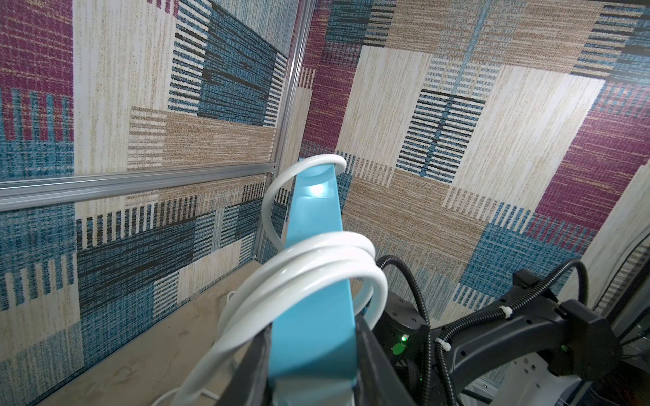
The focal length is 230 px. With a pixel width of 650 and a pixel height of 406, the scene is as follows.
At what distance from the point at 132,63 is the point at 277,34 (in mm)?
418

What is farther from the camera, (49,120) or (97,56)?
(97,56)

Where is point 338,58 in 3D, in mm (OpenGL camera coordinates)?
(74, 410, -716)

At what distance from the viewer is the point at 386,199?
735 mm

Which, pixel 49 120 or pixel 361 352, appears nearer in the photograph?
pixel 361 352

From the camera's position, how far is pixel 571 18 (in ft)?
1.683

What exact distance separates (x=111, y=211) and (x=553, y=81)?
1000 mm

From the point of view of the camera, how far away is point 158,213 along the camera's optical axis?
520 mm

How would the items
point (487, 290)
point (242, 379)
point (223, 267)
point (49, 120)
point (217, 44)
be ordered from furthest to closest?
point (223, 267)
point (487, 290)
point (217, 44)
point (49, 120)
point (242, 379)

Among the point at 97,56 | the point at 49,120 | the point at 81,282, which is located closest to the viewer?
the point at 49,120

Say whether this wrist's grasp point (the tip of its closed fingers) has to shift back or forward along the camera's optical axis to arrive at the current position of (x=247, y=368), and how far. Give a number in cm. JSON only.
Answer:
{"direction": "back", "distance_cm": 2.8}

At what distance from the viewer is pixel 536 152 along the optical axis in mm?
579

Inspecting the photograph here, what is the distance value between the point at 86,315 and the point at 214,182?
362 mm

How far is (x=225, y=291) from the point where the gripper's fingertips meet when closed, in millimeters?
745

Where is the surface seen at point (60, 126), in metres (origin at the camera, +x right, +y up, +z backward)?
(-0.362, 0.095, -0.323)

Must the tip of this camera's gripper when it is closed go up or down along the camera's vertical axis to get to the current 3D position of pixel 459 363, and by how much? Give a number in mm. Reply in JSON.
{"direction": "down", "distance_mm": 142}

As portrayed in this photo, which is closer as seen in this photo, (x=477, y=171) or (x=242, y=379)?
(x=242, y=379)

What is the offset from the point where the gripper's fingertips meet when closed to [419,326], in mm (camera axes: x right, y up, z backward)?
(115, -82, -153)

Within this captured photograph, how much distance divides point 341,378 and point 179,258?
669 millimetres

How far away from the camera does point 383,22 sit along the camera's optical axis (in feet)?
2.130

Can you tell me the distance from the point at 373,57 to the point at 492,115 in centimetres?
35.8

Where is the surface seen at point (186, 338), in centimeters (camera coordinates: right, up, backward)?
(-32.0, -33.1, -56.9)

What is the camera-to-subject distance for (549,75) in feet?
1.786

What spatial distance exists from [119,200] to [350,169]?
23.58 inches

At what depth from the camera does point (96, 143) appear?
0.365 m

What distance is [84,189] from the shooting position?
36.3 centimetres

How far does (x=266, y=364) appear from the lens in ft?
0.250
